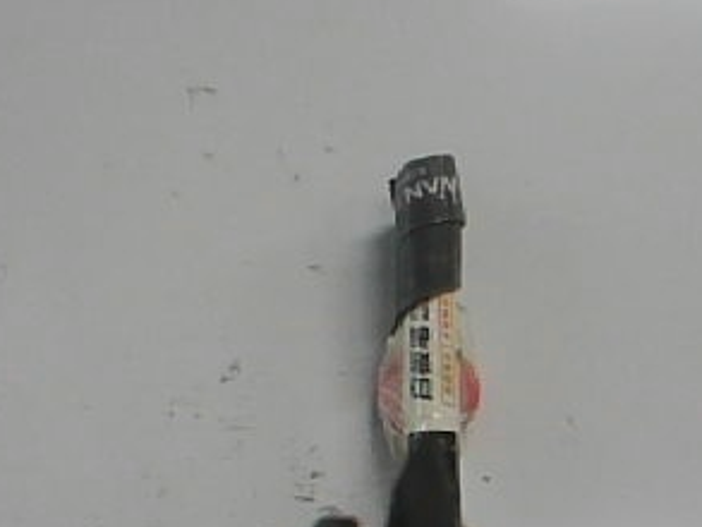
Seen from the camera, the spot at pixel (398, 5) lies at a depth of fifteen inches.
In this image, the depth of the spot at pixel (240, 87) is roughly fifteen inches.
The depth of the spot at pixel (446, 22) is fifteen inches.
Looking through the camera, the spot at pixel (3, 17) is about fifteen inches away.
The scene depth at the spot at pixel (365, 501) is thirteen inches.
The spot at pixel (56, 410) lies at roughly fourteen inches from the camera.
The camera is separated from the spot at pixel (123, 449) by fourteen inches.
